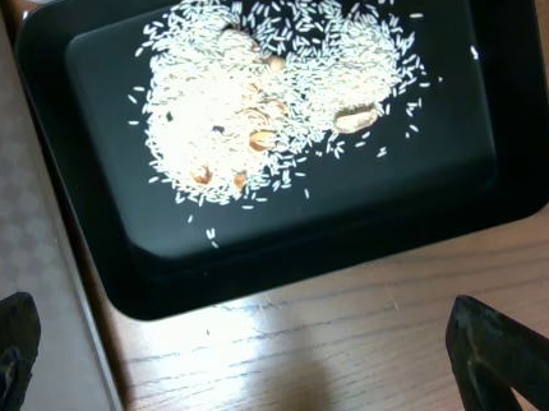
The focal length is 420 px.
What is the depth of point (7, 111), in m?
0.261
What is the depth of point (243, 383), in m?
0.303
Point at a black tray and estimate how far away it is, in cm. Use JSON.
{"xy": [466, 176], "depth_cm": 27.2}
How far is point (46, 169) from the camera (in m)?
0.268
